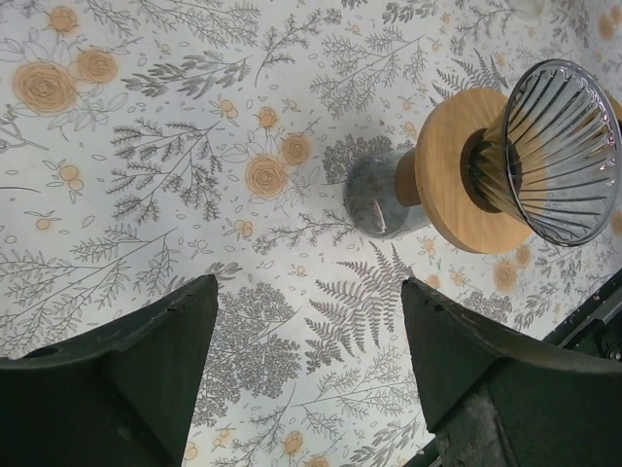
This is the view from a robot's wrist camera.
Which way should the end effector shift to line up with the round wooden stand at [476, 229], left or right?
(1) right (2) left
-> 1
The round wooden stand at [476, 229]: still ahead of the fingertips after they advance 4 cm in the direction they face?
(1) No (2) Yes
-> 2
